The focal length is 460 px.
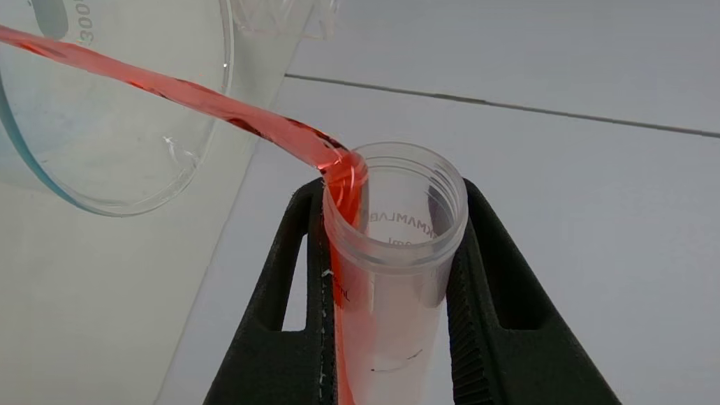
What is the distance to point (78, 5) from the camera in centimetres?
20.5

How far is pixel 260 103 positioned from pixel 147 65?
159 millimetres

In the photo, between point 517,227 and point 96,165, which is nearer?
point 96,165

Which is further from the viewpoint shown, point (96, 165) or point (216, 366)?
point (216, 366)

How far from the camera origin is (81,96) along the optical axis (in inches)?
8.48

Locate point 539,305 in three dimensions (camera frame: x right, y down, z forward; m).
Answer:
(0.047, 0.027, 0.119)

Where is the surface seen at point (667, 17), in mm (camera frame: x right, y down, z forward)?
(290, -174, 436)

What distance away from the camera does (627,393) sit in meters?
0.305

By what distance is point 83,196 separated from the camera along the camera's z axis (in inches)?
8.92

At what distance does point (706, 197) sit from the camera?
35.7cm

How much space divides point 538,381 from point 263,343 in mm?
63

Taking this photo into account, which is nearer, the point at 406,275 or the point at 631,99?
the point at 406,275

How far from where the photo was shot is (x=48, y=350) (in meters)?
0.222

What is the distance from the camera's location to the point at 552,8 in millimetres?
456

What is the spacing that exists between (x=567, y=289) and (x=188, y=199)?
0.285 m

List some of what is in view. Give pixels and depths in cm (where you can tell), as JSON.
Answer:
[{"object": "tube", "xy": [397, 254], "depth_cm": 13.2}, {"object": "beaker", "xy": [107, 93]}]

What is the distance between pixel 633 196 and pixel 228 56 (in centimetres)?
33.4

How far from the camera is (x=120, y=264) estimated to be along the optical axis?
26.3 centimetres
